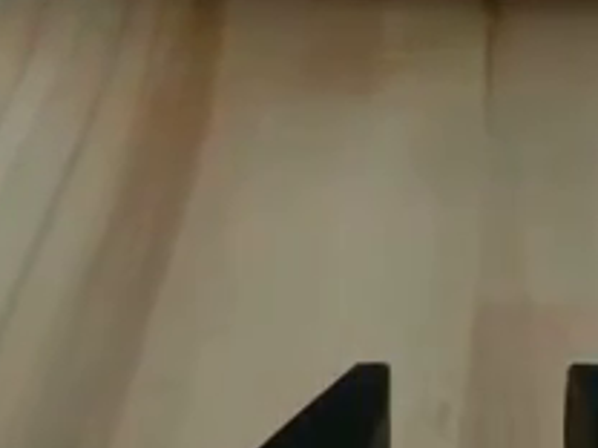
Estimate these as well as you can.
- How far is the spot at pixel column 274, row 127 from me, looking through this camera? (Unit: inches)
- The depth of the spot at pixel column 274, row 127 is 15.3 inches.
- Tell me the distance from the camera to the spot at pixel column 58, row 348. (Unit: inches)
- In camera coordinates, the spot at pixel column 58, row 348 has a depth of 12.7 inches.
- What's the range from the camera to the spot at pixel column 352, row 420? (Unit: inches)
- The range from the camera to the spot at pixel column 352, row 420 is 3.4 inches.
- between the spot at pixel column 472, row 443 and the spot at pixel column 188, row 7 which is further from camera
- Between the spot at pixel column 472, row 443 and the spot at pixel column 188, row 7, the one lying at greater depth is the spot at pixel column 188, row 7.
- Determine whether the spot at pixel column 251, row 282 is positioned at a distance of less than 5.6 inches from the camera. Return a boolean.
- false
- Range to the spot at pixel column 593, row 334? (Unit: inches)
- From the lens, the spot at pixel column 593, row 334 is about 12.1 inches away.
